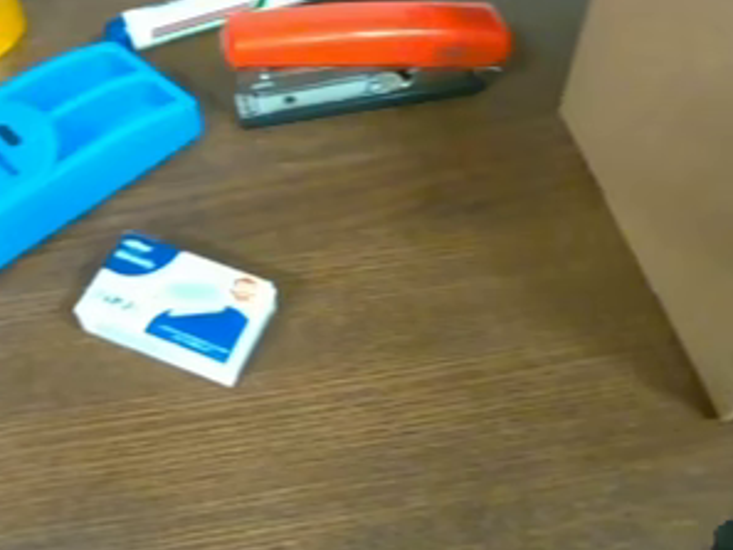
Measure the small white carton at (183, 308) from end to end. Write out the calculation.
Real span: about 5.4 cm
Edge pixels: (95, 274), (260, 339)
Span in pixels = sqrt((260 - 95)^2 + (339 - 274)^2) = 177 px
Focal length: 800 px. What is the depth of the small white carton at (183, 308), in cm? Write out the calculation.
Depth = focal length * real span / span in pixels = 800 * 5.4 / 177 = 24.4 cm
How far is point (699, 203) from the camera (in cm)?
21.7
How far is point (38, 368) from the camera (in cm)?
23.9
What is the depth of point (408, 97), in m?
0.30
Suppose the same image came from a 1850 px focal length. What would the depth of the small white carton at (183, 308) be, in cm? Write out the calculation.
Depth = focal length * real span / span in pixels = 1850 * 5.4 / 177 = 56.4 cm
